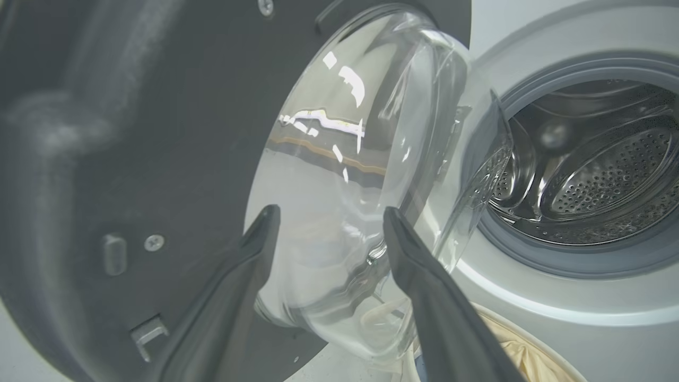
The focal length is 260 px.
camera depth of the spot at (584, 47):
30cm
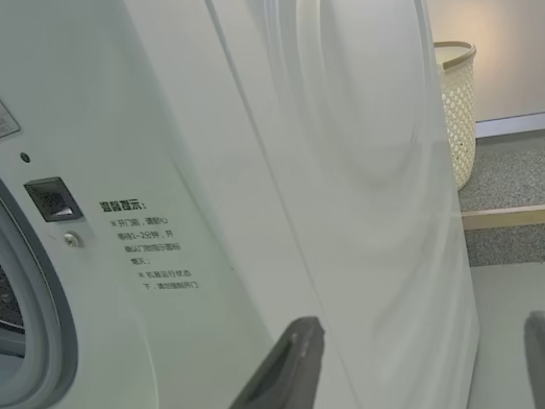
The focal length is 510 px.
camera depth of the spot at (116, 293):
31cm
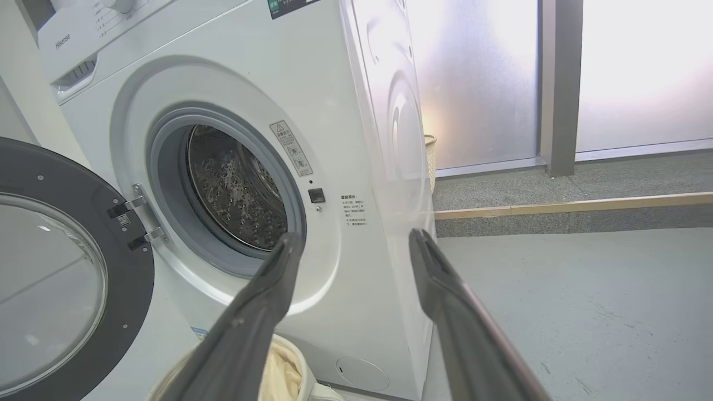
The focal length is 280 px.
camera depth of the spot at (614, 333):
59cm
